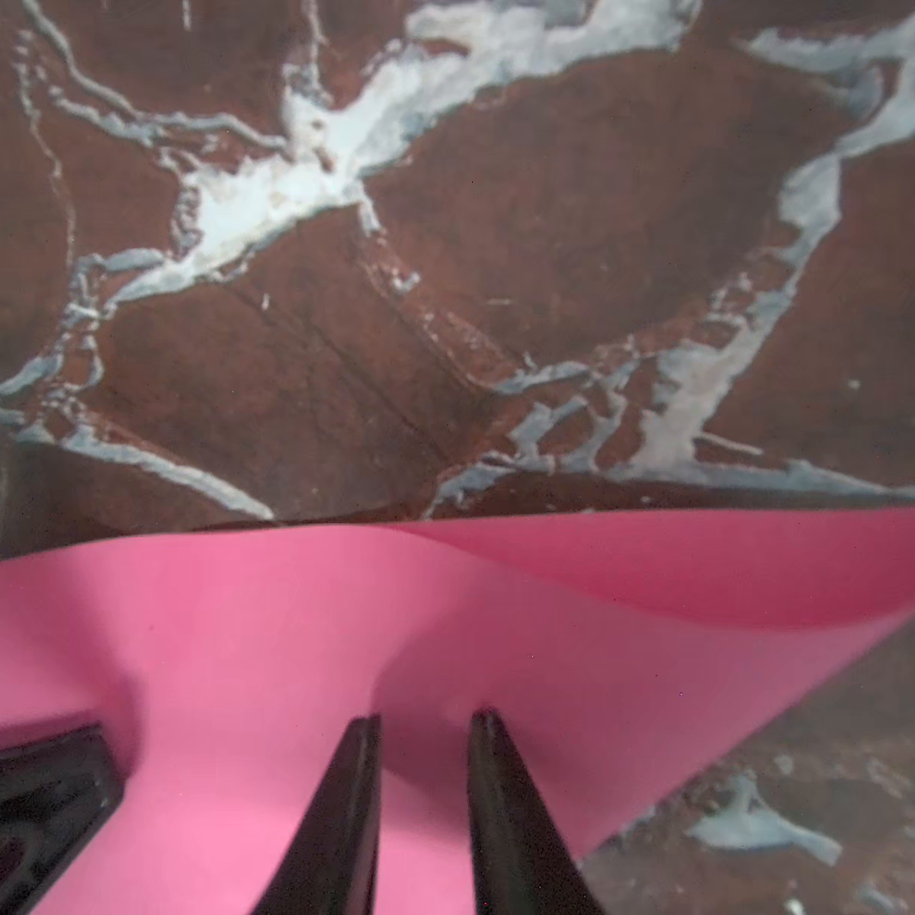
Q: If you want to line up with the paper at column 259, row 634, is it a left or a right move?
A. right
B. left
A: B
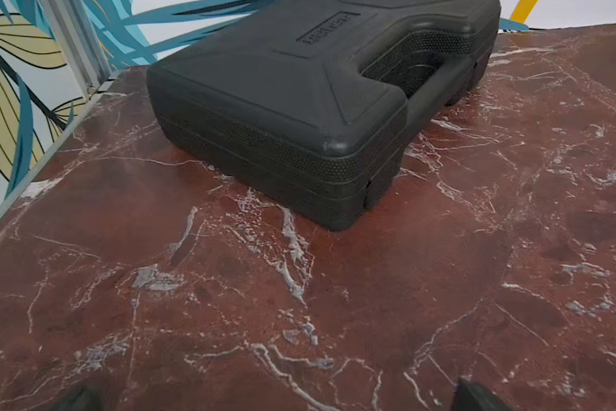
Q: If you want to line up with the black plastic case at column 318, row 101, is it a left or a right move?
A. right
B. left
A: A
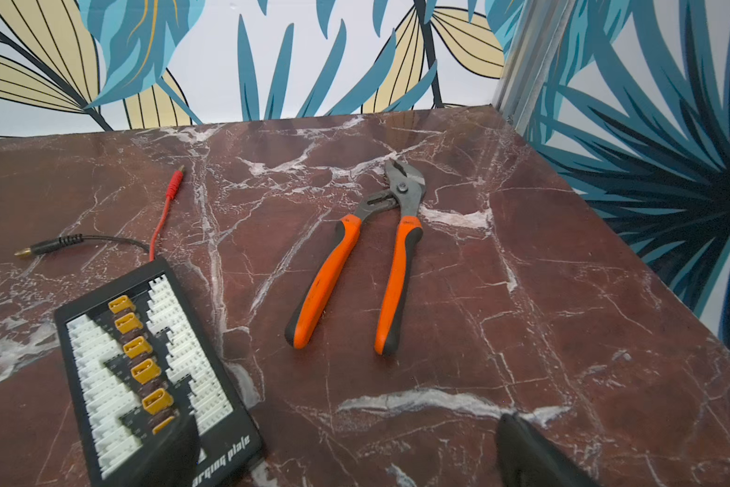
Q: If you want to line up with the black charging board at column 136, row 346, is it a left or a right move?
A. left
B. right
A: A
